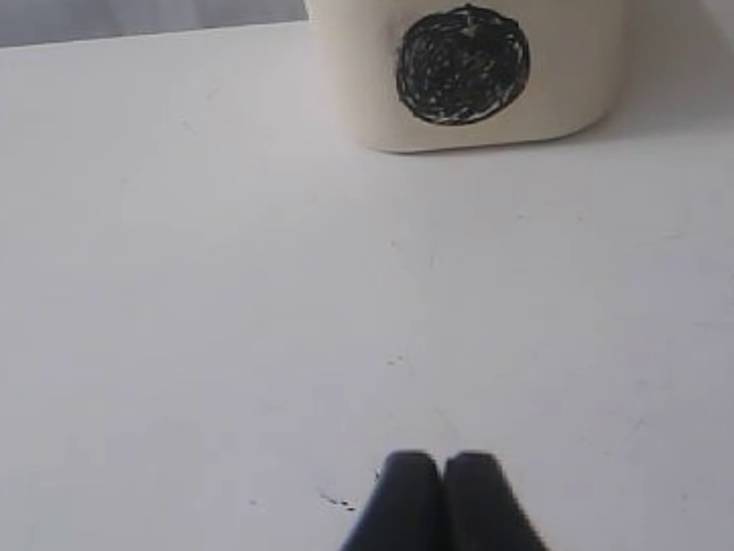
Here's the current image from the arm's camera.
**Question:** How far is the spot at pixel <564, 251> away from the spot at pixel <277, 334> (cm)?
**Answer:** 13.1

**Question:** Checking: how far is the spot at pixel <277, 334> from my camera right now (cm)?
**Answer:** 41.6

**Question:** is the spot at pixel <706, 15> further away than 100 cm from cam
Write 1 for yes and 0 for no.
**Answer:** 0

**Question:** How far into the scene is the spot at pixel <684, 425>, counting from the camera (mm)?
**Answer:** 343

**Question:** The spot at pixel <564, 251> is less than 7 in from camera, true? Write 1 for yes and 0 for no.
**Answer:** 0

